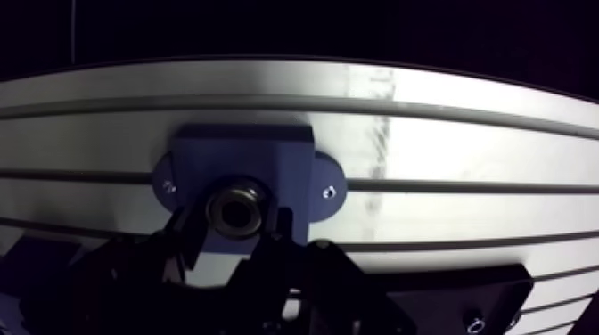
Between the shiny metal bearing near (235, 204) and the surface at (370, 172), which is at greater depth? Use a full sentence.
In terms of distance to the camera, between the shiny metal bearing near (235, 204) and the surface at (370, 172) the larger belongs to the surface at (370, 172).
Which of the surface at (570, 222) and the surface at (346, 183) is at the greater distance from the camera? Use a full sentence.
In this photo, of the surface at (570, 222) and the surface at (346, 183), the more distant one is the surface at (570, 222).
What's the 3D distance the shiny metal bearing near (235, 204) to the surface at (370, 172)? Report lengths in meters. No need to be exact. Use a full sentence.
In the real scene, the shiny metal bearing near (235, 204) and the surface at (370, 172) are separated by 0.08 metres, point to point.
How far is the surface at (150, 188) from where the picture was taken? Report lengths in meters. No need to be exact. Use a full sentence.
Measured from the camera, the surface at (150, 188) is 0.21 metres away.
